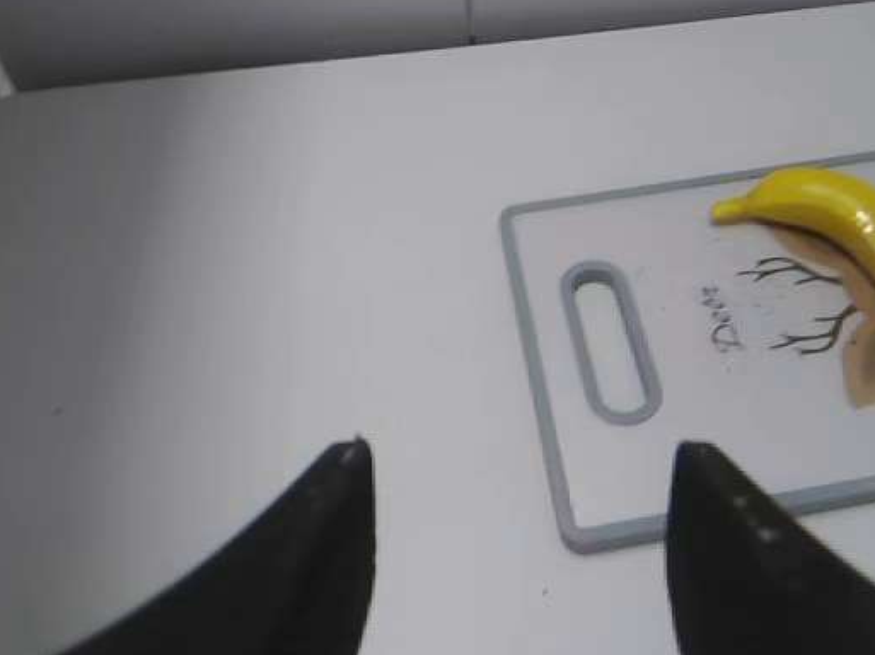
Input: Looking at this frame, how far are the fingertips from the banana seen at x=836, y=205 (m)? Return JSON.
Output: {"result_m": 0.415}
